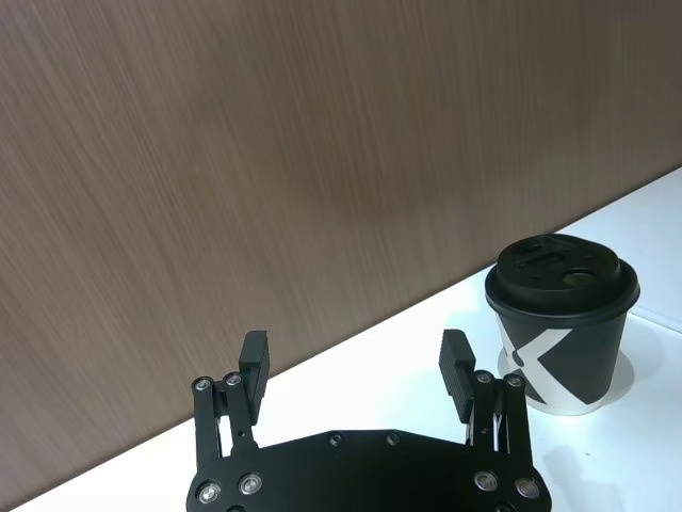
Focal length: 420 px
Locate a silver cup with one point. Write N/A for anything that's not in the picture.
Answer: N/A
